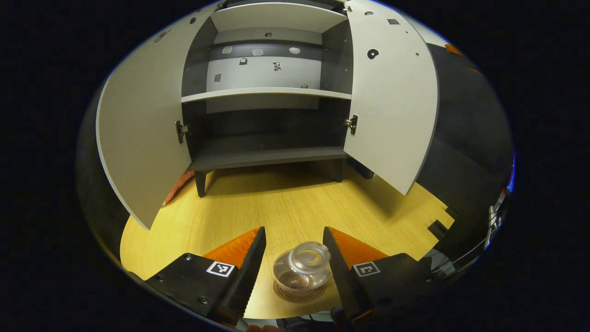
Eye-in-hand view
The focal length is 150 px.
What distance is the spot at pixel [371, 221] from the camera at (mm)?
308 millimetres

quick q: the spot at pixel [284, 139] under 1000 millimetres from the cam?
yep

What's the z-distance of the spot at pixel [227, 66] from the camera (mm)?
403 millimetres

I'd like to know the distance between the spot at pixel [227, 66] and the spot at pixel [391, 192]. I need it in mm.
799 millimetres

Camera-to-spot at pixel [398, 251] range (mm)?
217 millimetres

Give me the range from the camera to the spot at pixel [391, 192]. I need it in mm.
406 millimetres

how far away is the spot at pixel [290, 181] from the spot at pixel [284, 139]
I need it in mm.
161 millimetres

What distance is there between the spot at pixel [269, 181] and the spot at pixel [398, 251] (mm)?
422 millimetres

